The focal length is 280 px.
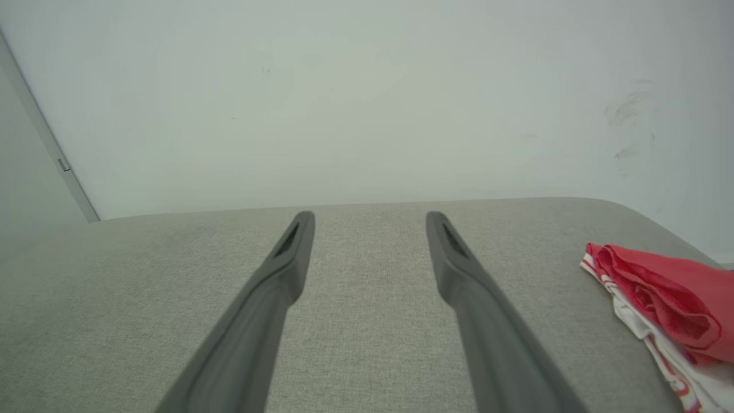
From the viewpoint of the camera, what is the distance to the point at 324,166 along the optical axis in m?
0.671

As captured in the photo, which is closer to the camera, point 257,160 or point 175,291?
point 175,291

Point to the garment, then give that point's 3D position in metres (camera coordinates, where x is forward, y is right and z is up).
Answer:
(666,304), at (0.203, 0.230, -0.076)

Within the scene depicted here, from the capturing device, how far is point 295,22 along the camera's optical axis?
55.7cm

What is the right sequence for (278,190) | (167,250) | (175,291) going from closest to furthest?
(175,291) < (167,250) < (278,190)

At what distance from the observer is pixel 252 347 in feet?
0.203

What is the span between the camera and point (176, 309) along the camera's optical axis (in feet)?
0.976

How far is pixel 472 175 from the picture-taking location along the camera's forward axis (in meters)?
0.636

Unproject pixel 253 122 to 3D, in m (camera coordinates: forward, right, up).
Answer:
(0.654, -0.262, 0.192)

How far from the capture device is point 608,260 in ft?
0.885

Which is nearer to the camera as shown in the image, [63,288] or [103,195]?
[63,288]

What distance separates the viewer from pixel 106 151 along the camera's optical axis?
0.744 metres

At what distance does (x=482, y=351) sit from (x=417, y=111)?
58.6cm

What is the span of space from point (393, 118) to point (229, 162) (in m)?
0.421

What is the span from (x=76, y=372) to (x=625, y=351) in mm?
470

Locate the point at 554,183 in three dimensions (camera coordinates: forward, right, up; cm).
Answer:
(62.2, 42.3, 4.8)

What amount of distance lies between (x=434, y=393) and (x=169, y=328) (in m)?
0.257

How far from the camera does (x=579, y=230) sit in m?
0.365
